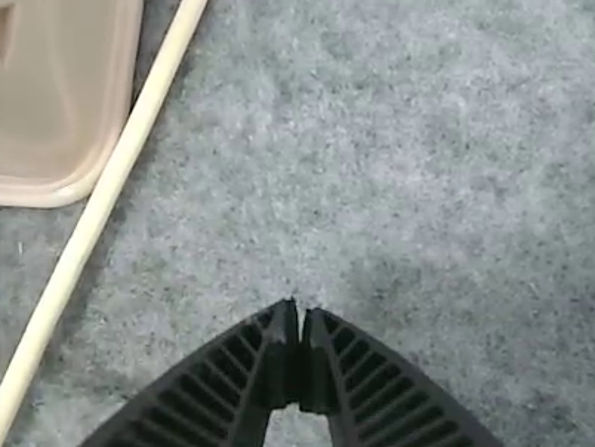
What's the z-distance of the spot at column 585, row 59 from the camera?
14.8 centimetres.
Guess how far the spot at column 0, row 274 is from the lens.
17.2 centimetres.
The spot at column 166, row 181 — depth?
16.7 centimetres.
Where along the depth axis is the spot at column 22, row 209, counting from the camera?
17.4 centimetres.
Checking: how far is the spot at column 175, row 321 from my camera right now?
15.7 centimetres.
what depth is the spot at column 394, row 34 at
16.1 centimetres.
